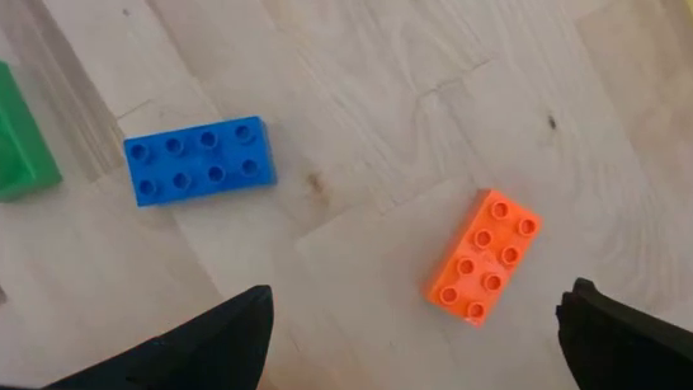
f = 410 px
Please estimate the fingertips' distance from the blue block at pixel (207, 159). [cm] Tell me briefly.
Measured from the fingertips, the blue block at pixel (207, 159) is 12.5 cm away.
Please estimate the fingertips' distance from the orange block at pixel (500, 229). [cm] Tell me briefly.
Measured from the fingertips, the orange block at pixel (500, 229) is 10.4 cm away.
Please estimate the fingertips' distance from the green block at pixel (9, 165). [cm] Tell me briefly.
Measured from the fingertips, the green block at pixel (9, 165) is 19.3 cm away.
